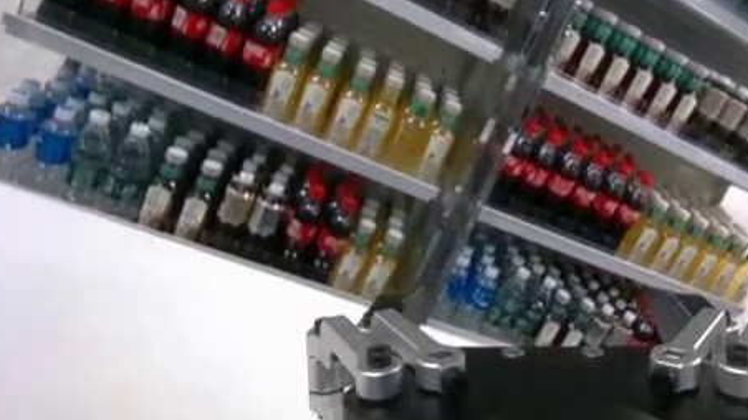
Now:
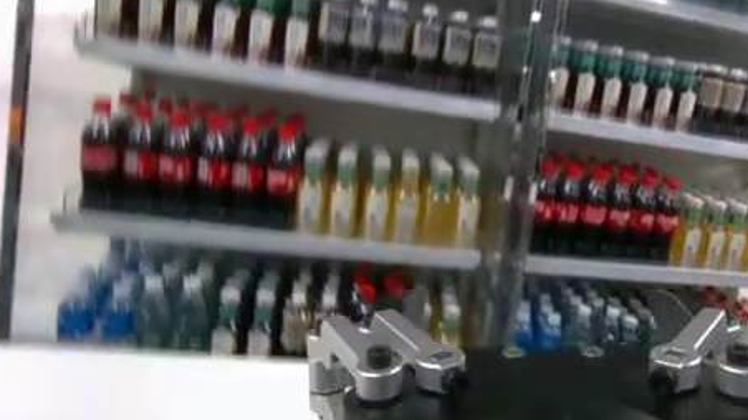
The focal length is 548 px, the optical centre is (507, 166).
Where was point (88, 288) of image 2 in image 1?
[29, 101]
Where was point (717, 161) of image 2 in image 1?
[694, 170]
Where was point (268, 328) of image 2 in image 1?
[209, 197]
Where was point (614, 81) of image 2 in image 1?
[623, 61]
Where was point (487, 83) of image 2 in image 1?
[496, 22]
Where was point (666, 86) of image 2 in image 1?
[671, 82]
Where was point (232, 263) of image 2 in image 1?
[188, 120]
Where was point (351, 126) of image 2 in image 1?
[346, 21]
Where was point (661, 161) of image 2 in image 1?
[641, 153]
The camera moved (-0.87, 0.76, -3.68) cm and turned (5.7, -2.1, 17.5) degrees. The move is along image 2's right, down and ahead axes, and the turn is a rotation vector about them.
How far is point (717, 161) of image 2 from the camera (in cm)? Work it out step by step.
In image 1: (694, 170)
Lens distortion: small
Without the rotation = (694, 170) rotated by (-5.7, 2.1, -17.5) degrees = (717, 164)
Shift in y = 164 - 161 = 3 px, too small to triangulate
Estimated depth ~ 183.4 cm
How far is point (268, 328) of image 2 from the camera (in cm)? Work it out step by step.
In image 1: (209, 197)
Lens distortion: small
Without the rotation = (209, 197) rotated by (-5.7, 2.1, -17.5) degrees = (260, 336)
Shift in x = 260 - 268 = -8 px, too small to triangulate
Estimated depth ~ 122.7 cm
